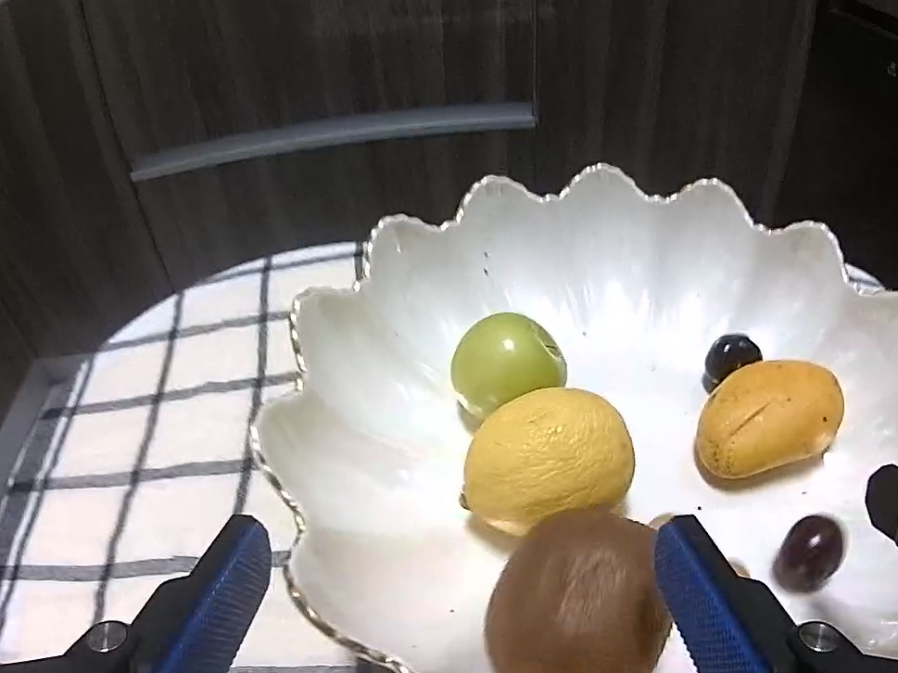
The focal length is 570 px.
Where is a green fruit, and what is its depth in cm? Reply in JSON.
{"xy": [507, 361], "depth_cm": 22.3}
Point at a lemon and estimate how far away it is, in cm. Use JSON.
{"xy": [549, 459], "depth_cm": 18.1}
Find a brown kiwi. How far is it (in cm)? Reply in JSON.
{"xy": [576, 616], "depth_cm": 14.6}
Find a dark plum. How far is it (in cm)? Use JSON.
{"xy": [808, 552], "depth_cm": 16.3}
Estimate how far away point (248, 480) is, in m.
0.247
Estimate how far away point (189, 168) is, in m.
0.708
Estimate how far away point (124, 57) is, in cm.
57.7
